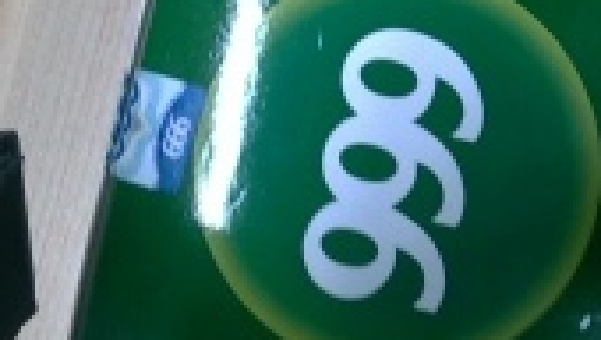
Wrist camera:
Point to a glossy green cardboard box. (x=401, y=228)
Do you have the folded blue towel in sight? No
